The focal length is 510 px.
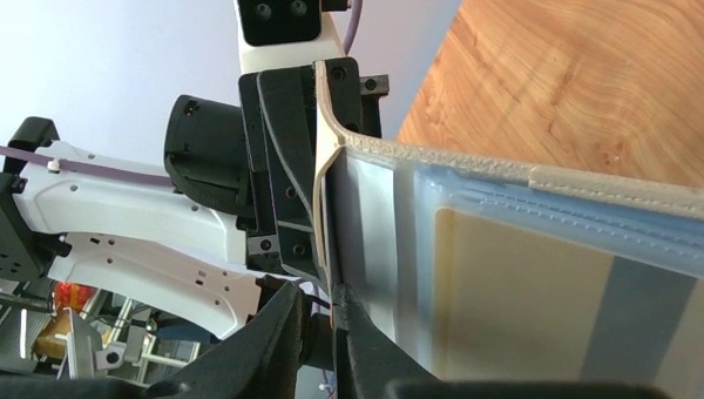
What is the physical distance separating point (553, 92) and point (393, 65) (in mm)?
356

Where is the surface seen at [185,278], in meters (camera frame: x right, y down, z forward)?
(-0.164, 0.078, 0.488)

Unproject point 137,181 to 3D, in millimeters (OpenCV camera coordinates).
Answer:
(-169, -14, 394)

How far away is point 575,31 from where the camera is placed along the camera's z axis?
38.4 cm

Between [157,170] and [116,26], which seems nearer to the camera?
[157,170]

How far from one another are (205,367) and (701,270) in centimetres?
9.3

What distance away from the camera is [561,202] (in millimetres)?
107

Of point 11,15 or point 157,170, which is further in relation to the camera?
point 11,15

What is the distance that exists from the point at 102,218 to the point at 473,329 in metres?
0.35

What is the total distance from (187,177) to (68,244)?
0.18 metres

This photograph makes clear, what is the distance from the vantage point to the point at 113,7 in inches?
26.42

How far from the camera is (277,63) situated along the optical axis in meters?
0.27

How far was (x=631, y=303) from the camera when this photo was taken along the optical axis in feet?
0.35

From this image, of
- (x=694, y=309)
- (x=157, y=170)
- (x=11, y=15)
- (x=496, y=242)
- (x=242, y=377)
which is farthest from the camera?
(x=11, y=15)

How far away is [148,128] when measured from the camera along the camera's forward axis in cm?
76.2

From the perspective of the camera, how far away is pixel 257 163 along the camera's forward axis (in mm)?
261

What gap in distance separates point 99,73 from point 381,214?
70.9 cm

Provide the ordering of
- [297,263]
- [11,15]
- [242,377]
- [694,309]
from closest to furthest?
1. [242,377]
2. [694,309]
3. [297,263]
4. [11,15]

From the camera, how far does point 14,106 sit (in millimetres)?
741

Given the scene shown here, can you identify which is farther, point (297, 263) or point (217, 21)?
point (217, 21)

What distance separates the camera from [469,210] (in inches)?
4.70

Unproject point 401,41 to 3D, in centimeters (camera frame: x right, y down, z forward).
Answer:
(6.7, -21.3, 69.8)

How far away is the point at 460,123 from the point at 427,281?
1.391 ft
